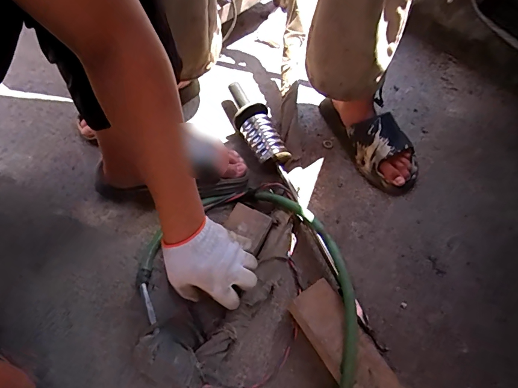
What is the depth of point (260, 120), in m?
0.686
